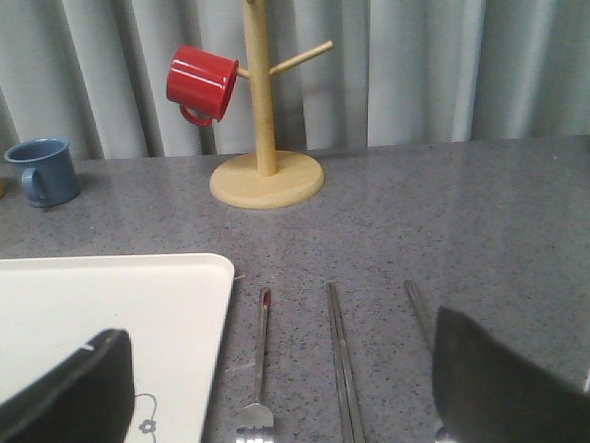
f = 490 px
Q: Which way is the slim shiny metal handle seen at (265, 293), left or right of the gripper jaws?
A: left
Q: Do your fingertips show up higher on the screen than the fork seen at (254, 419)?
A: yes
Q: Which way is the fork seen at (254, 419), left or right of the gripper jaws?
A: left
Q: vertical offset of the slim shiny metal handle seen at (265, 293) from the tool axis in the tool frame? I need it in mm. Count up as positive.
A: -143
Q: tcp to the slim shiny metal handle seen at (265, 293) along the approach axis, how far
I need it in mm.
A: 299
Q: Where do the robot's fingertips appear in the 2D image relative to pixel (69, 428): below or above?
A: above
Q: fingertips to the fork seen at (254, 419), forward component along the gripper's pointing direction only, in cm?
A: 16.7
